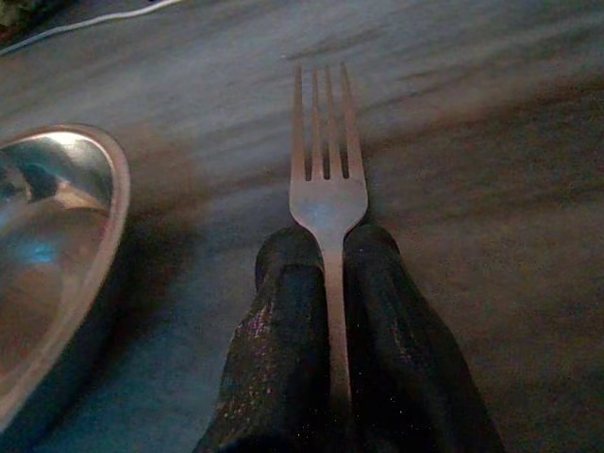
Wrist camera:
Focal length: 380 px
1. is the fork located at column 328, row 200 more distant from the lens than the spot at pixel column 221, row 141
Write 1 for yes and 0 for no.
0
2. nearer the camera? the spot at pixel column 506, row 204 or the spot at pixel column 488, row 390
spot at pixel column 488, row 390
3. Please tell me whether the spot at pixel column 517, row 163 or the spot at pixel column 578, row 255 is farther from the camera.
spot at pixel column 517, row 163
4. Does the spot at pixel column 512, row 20 lie beyond 80 mm of the camera? Write 1 for yes and 0 for no.
1
5. What's the range from the camera to the spot at pixel column 428, row 171, in mm? No need to be exact.
118
6. Based on this photo, what's the distance between the fork located at column 328, row 200 and the spot at pixel column 512, row 20, in mm? No need to be exact.
107
7. Work out how far the spot at pixel column 428, row 171 is from the spot at pixel column 506, row 204. Use mm. No need to be exact.
24
